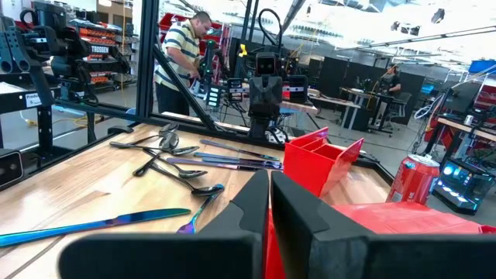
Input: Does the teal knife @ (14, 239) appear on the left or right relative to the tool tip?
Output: Left.
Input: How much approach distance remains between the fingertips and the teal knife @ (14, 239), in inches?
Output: 5.2 inches.
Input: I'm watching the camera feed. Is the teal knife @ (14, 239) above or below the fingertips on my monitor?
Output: Below.
